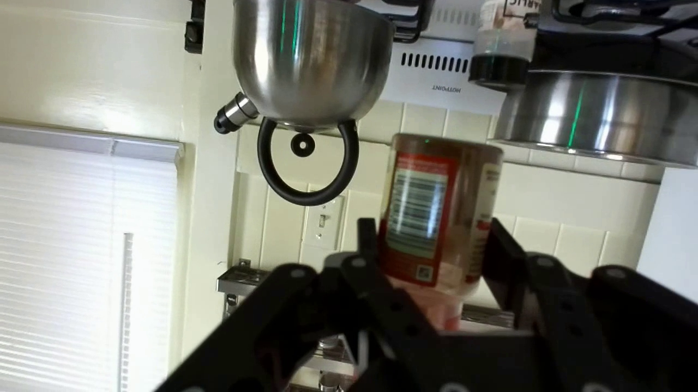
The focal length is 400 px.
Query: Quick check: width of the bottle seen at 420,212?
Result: Probably around 3.9 cm.
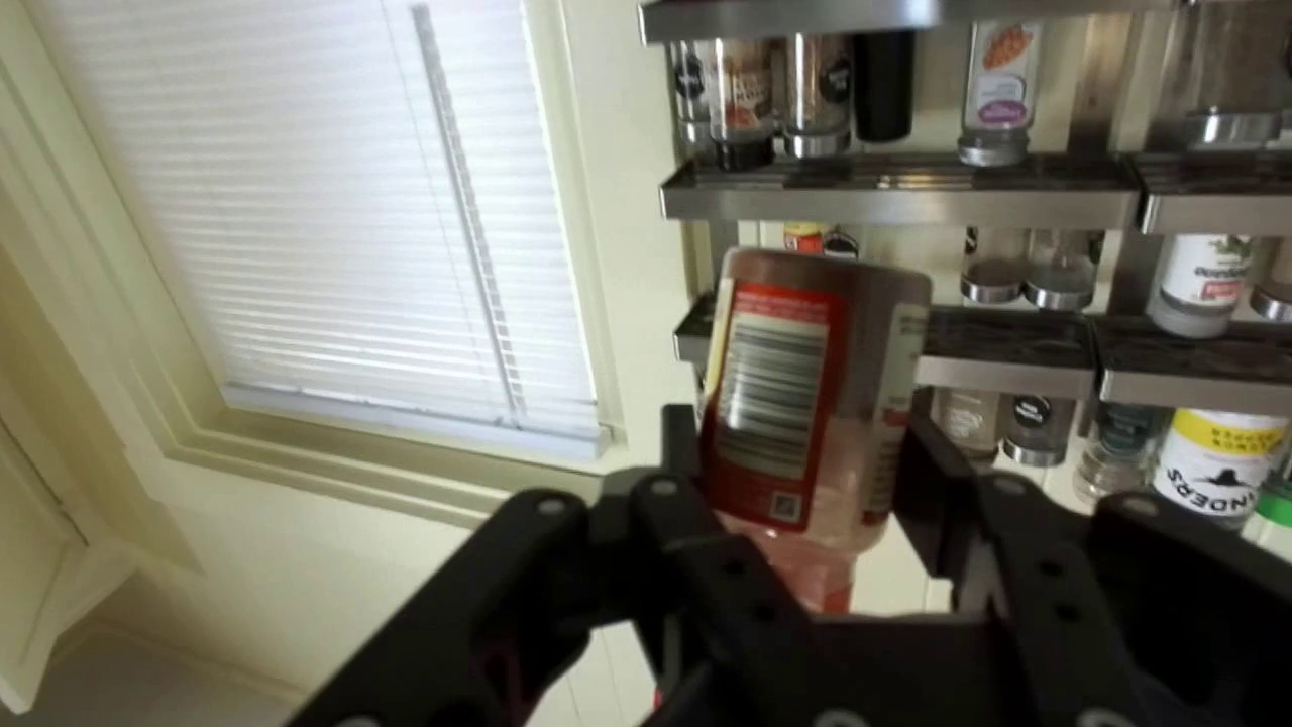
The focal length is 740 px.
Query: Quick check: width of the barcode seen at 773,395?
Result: Probably around 1.9 cm.
